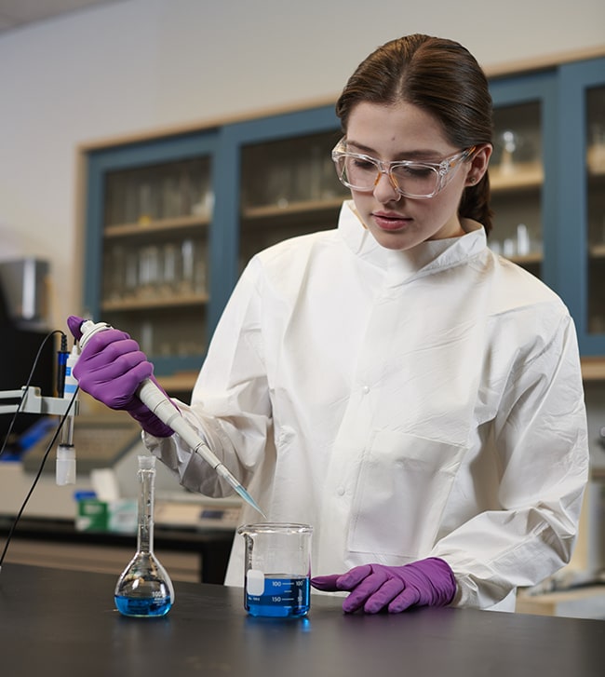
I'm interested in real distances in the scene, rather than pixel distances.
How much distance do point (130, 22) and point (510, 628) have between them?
3745 millimetres

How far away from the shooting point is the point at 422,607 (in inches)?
45.3

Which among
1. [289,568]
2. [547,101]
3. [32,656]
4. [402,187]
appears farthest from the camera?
[547,101]

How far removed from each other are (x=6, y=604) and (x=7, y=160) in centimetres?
384

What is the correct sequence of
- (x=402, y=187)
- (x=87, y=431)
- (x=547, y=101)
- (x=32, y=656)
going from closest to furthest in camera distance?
(x=32, y=656), (x=402, y=187), (x=547, y=101), (x=87, y=431)

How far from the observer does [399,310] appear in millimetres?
1521

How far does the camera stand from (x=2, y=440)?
11.8 feet

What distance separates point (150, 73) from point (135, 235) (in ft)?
2.67

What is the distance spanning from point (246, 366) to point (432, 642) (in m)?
0.71

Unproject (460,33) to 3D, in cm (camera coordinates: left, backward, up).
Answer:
(-55, -338, 106)

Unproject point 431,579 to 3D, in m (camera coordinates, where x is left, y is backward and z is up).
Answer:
(-0.16, -1.19, -0.29)

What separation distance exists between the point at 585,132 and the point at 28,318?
2.44 m

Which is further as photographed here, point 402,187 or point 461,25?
point 461,25

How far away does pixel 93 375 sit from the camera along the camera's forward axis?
1163mm

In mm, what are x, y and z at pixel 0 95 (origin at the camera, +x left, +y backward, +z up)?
(1443, -4633, 1160)

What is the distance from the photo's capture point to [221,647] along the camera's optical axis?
0.86 meters

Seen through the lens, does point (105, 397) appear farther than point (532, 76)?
No

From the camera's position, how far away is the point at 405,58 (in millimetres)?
1404

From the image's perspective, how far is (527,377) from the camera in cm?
144

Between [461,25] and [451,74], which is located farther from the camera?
[461,25]

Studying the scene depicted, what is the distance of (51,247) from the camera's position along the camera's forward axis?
4379 mm

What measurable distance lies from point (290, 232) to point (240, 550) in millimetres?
2064

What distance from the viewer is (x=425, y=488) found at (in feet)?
4.67
